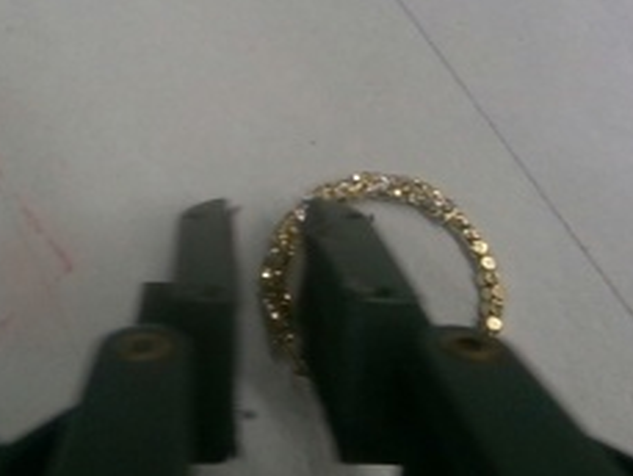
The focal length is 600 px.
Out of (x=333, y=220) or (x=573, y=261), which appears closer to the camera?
(x=333, y=220)

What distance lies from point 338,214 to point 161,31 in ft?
0.188

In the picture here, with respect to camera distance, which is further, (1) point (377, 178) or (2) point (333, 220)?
(1) point (377, 178)

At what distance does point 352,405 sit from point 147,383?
0.089 ft

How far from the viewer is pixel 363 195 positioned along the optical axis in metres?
0.117

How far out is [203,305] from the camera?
0.072 metres

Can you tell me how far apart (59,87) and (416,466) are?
94 mm

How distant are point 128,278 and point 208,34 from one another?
0.174 ft

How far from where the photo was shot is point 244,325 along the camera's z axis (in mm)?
108

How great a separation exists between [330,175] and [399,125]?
0.018 meters

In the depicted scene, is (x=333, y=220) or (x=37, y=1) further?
(x=37, y=1)

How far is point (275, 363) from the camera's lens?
0.108 m

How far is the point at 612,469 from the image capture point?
5.8cm

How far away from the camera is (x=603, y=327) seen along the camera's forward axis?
0.390ft

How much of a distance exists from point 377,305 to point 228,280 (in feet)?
0.061

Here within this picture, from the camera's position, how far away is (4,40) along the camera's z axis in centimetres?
11.4

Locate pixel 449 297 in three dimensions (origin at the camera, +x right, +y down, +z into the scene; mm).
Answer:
(24, 11, 116)

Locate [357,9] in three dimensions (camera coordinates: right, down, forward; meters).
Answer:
(0.008, -0.048, 0.128)

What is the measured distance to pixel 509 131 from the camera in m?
0.126

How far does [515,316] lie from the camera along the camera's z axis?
0.383 ft

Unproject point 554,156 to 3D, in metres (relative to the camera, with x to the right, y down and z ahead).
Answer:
(0.046, -0.016, 0.126)
